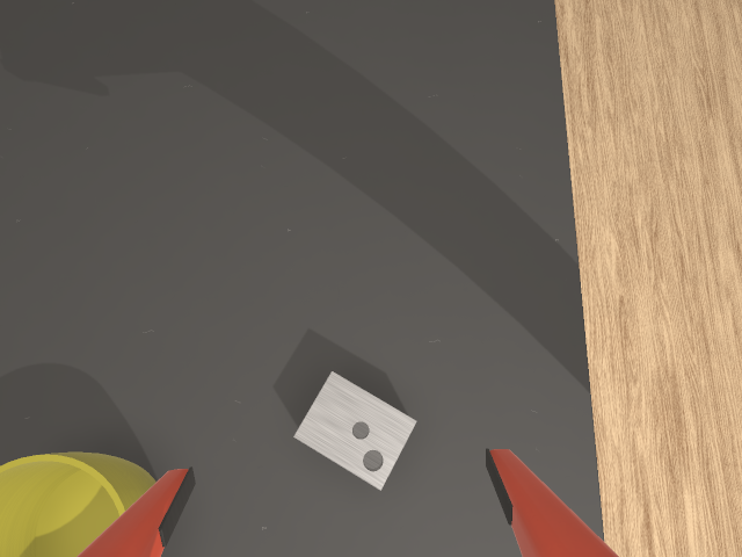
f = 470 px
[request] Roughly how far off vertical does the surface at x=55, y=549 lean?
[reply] About 90°
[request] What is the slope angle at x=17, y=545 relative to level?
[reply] About 78°
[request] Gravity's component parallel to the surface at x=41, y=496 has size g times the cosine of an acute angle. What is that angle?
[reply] About 13°
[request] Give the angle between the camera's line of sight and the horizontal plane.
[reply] About 74°
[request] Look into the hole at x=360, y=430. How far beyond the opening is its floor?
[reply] About 2 cm
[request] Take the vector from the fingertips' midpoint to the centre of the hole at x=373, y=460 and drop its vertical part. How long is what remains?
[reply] About 3 cm
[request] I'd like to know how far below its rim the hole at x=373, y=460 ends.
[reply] About 2 cm
